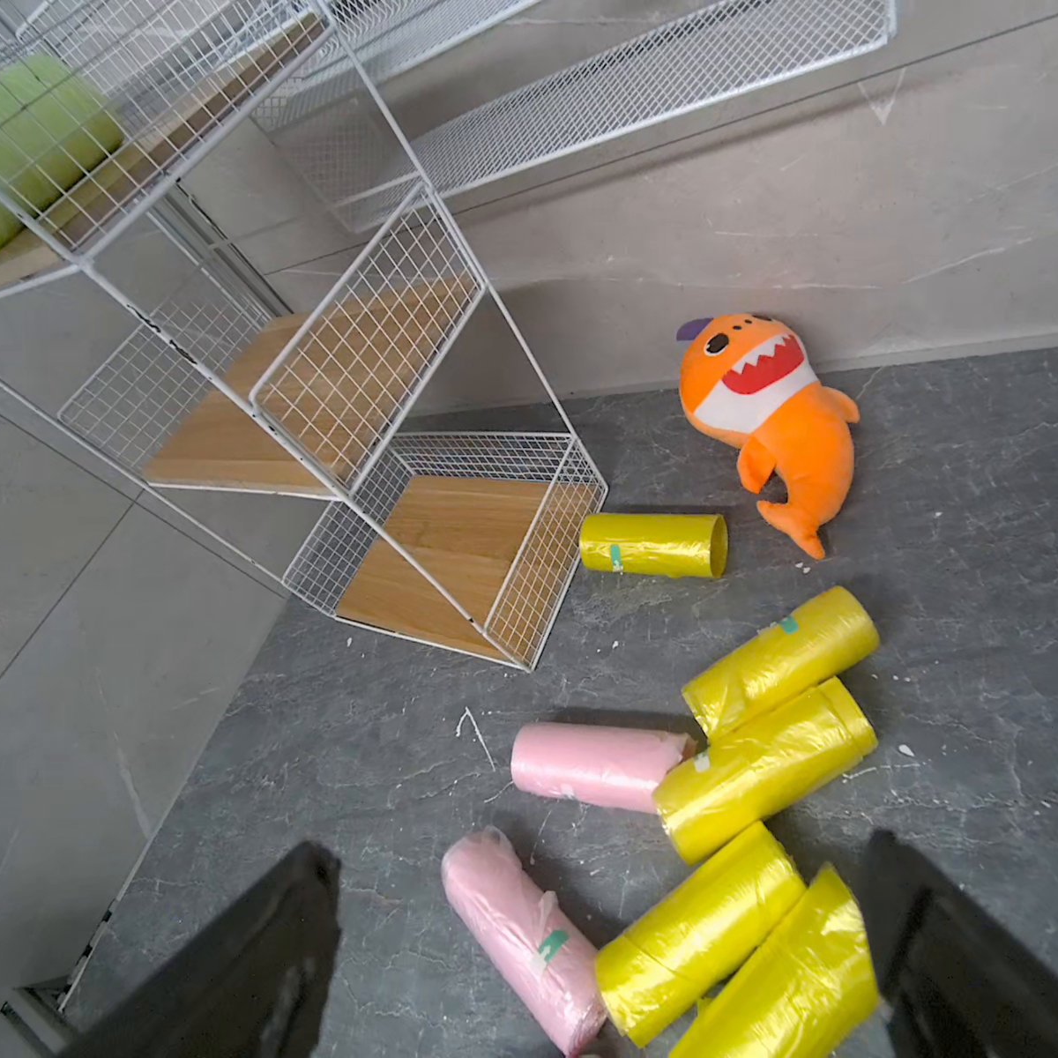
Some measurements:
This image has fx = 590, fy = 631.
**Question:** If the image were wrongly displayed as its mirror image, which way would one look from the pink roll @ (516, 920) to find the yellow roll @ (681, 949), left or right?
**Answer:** left

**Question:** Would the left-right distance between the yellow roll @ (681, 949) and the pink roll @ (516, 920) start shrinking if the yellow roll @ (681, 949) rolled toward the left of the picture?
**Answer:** yes

